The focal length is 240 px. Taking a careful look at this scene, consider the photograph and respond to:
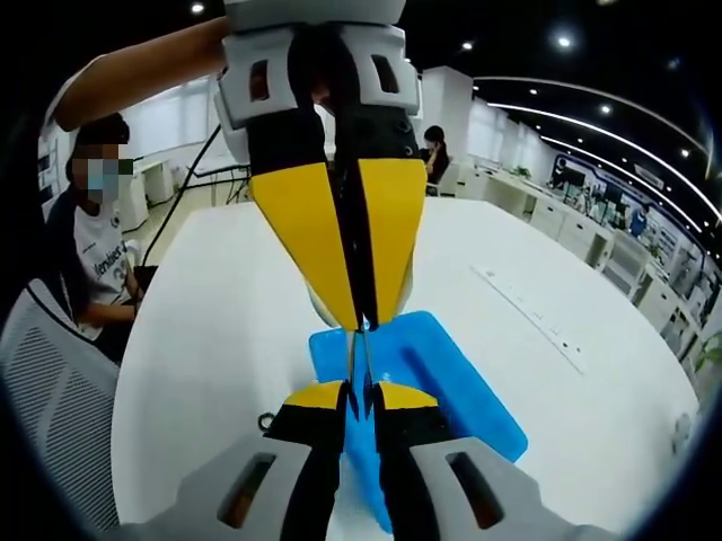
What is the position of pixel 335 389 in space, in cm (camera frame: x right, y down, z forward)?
(-1.2, 4.8, 9.2)

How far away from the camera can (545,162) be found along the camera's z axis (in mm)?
4596

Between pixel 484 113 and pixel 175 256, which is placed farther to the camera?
pixel 484 113

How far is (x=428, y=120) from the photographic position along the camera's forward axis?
11.391ft

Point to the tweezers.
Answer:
(351, 358)

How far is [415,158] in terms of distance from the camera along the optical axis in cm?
6.4

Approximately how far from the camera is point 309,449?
5.5cm

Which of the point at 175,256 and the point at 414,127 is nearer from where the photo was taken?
the point at 414,127

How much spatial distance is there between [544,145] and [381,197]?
737.9 centimetres

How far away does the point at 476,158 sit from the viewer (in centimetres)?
414.6

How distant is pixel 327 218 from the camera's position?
0.059 meters

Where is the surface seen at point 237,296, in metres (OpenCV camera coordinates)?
(-0.170, 0.029, 0.290)

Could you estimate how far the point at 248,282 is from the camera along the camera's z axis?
0.319m

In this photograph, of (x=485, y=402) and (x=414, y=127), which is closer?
(x=414, y=127)

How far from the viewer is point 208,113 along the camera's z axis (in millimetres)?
2788

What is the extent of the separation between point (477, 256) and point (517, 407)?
346 mm

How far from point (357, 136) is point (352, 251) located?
3.5cm

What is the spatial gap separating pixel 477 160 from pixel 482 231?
4654 mm
